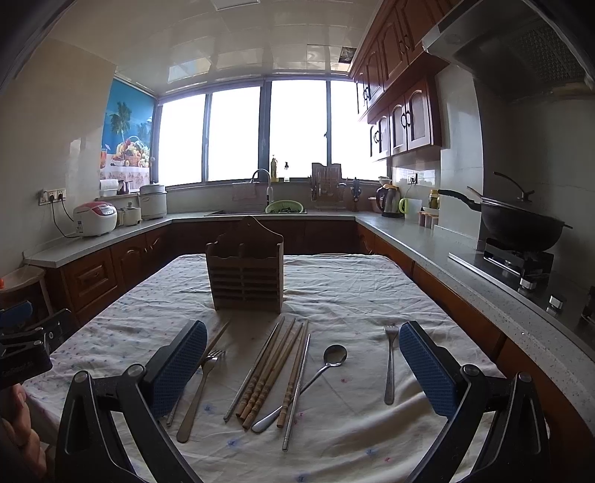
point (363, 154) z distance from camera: 214.8cm
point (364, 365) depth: 29.5cm
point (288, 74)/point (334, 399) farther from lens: Point (288, 74)
